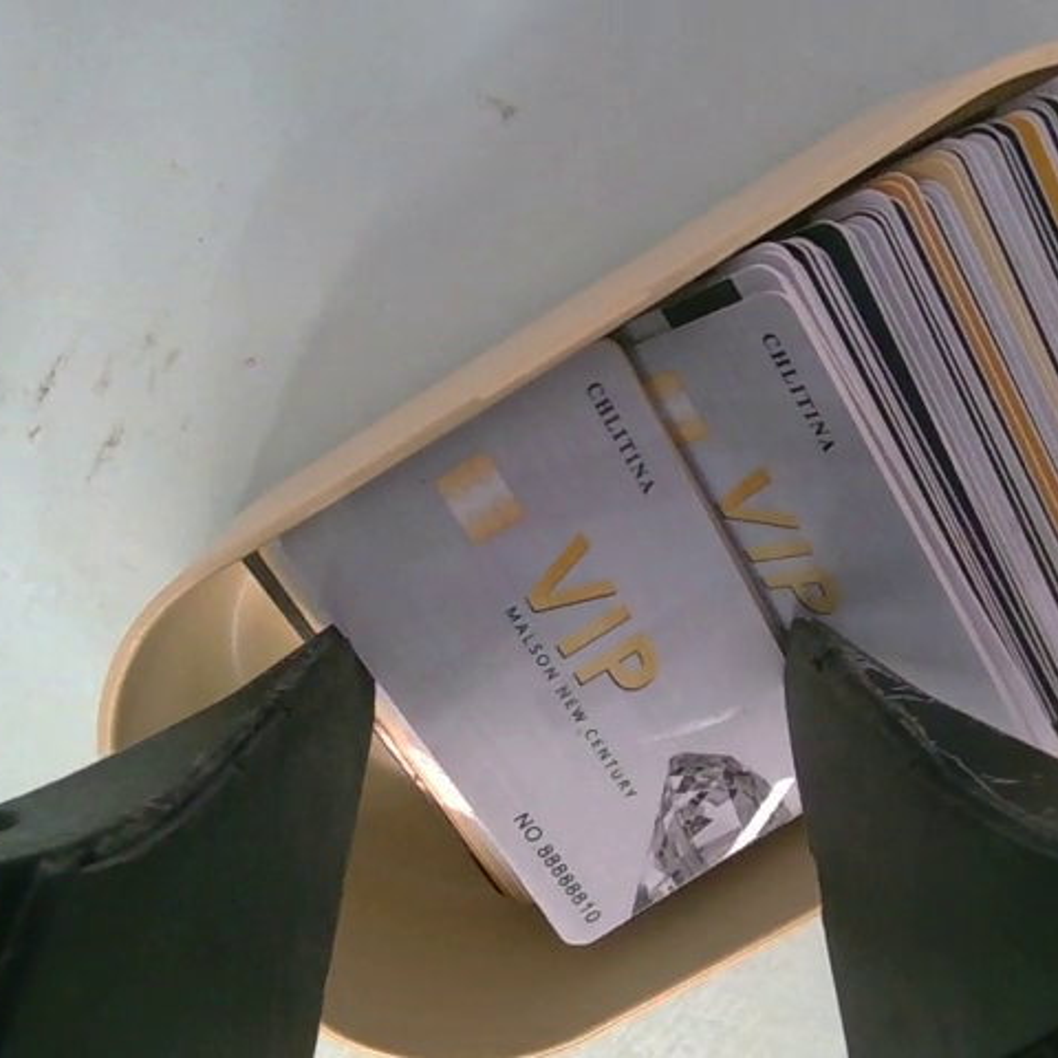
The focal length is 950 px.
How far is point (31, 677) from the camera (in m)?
0.178
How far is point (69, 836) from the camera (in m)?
0.070
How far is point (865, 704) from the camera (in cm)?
11.3
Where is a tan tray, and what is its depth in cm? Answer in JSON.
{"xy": [457, 979], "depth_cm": 16.5}
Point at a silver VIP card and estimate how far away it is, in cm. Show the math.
Pixel: (523, 574)
Endpoints: (425, 746), (732, 555)
Size in the image = √((732 - 425)² + (746 - 555)²) = 362 px
True size ≈ 5.6 cm
Distance = focal length × true size / size in the image = 950 × 5.6 / 362 = 14.7 cm
